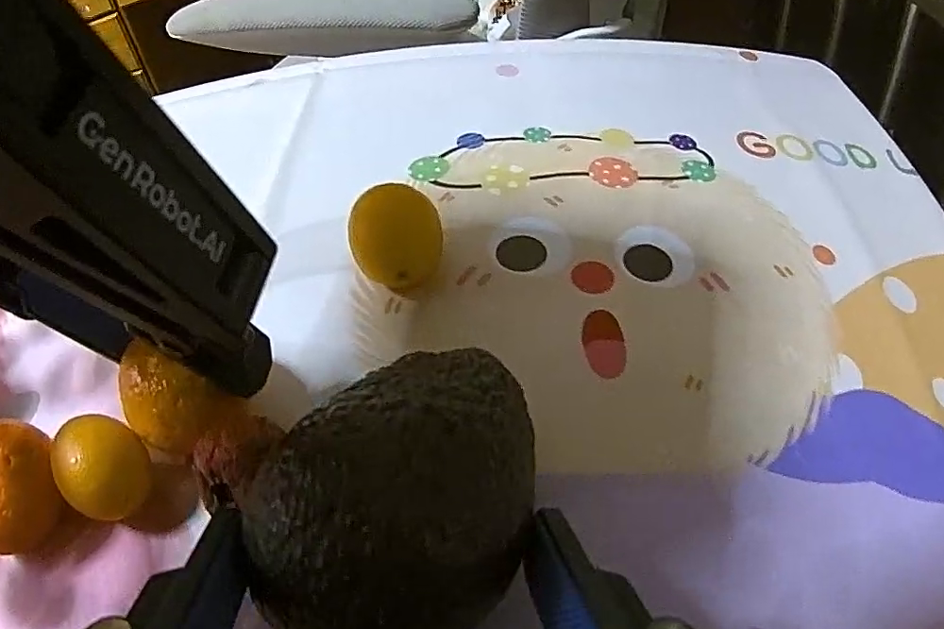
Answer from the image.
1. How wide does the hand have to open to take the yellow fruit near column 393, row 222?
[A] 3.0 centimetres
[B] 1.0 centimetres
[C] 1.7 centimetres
A
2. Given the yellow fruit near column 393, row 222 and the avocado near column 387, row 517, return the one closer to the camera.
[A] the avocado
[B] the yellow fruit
A
